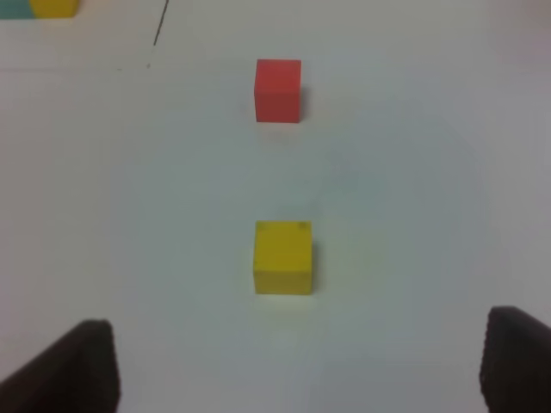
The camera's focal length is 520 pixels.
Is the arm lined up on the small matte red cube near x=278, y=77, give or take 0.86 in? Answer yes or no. Yes
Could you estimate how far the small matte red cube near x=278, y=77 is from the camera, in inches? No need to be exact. ~18 in
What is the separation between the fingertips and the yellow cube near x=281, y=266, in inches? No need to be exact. ~9 in
